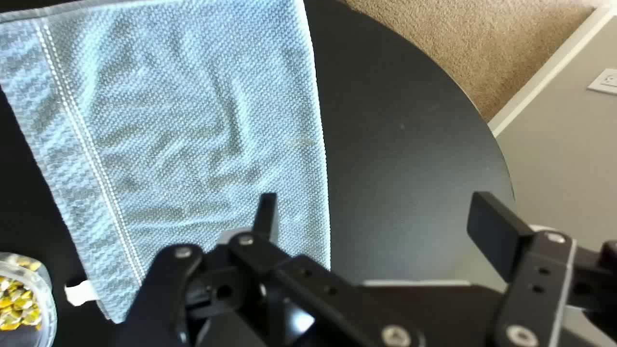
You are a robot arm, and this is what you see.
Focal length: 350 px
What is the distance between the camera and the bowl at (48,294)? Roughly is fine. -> It's roughly 436 mm from the lens.
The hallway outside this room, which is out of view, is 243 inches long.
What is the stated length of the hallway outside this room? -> 243 inches
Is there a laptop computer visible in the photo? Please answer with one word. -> No
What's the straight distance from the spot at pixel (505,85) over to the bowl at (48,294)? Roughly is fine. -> It's about 1605 mm.
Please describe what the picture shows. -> The picture shows a light blue towel spread on a round black table, with a container of yellow and white pieces at the left edge and black gripper parts in the foreground.
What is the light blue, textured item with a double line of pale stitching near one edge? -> A cloth towel
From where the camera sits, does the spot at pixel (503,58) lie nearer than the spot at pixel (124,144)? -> no
